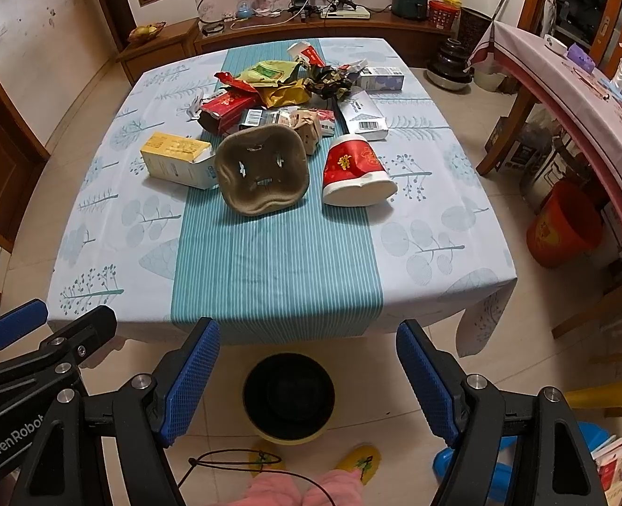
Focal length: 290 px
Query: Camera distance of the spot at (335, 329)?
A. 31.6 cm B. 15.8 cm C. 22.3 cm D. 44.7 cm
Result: A.
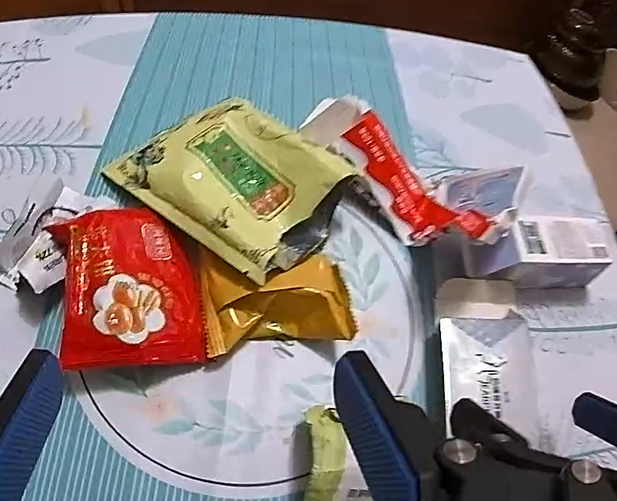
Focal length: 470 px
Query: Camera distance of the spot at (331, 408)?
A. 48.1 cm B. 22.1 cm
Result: B.
